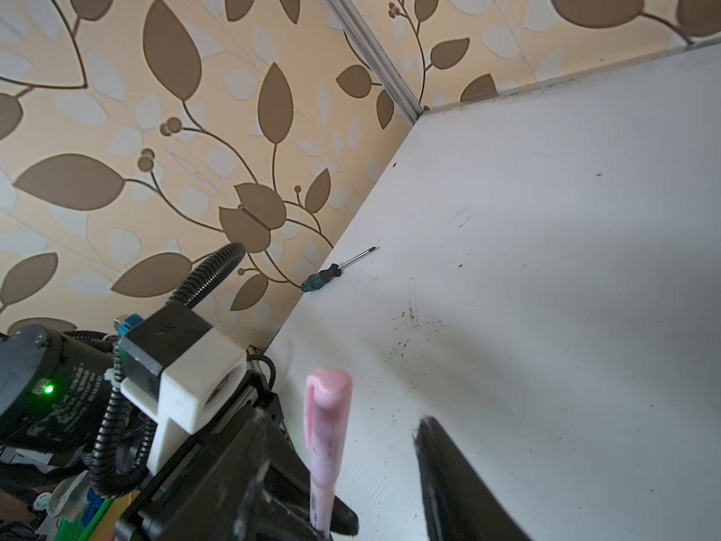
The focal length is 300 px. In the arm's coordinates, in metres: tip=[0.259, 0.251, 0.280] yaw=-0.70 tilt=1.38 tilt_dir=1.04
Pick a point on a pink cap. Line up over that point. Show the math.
Pink cap: pixel (326, 422)
Spot straight below the gripper: below the picture
Error right in the picture ≈ -0.007 m
Error up in the picture ≈ 0.006 m
Picture right, in the arm's axes = (cos(yaw), sin(yaw)) = (cos(-0.70), sin(-0.70)) = (0.765, -0.644)
Picture up, in the arm's axes = (-sin(yaw), cos(yaw)) = (0.644, 0.765)
Move = error right · picture right + error up · picture up = -0.007 · (0.765, -0.644) + 0.006 · (0.644, 0.765) = (-0.001, 0.009) m
Goal = tip + move = (0.259, 0.251) + (-0.001, 0.009) = (0.258, 0.260) m
Distance to move = √((-0.001)² + 0.009²) = 0.009 m
Lined up to begin with (within 0.02 m)? 0.009 < 0.02, so yes
